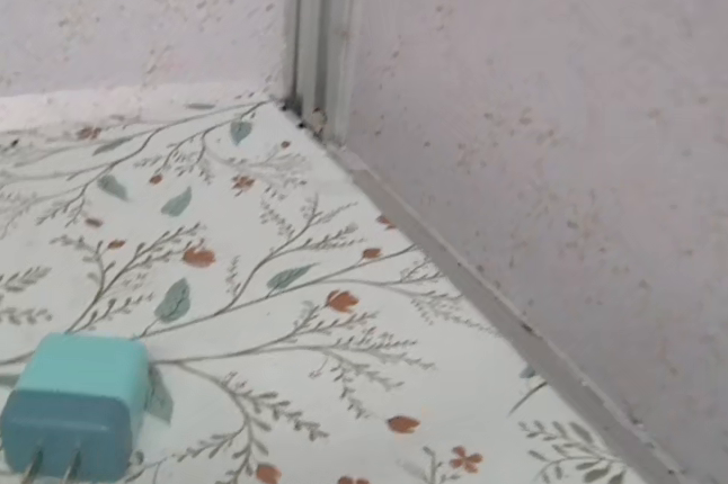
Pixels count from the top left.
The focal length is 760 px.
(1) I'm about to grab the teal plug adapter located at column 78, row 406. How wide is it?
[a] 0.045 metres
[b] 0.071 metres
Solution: [a] 0.045 metres
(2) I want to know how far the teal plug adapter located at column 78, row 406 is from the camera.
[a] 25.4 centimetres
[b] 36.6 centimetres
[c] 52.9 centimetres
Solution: [a] 25.4 centimetres
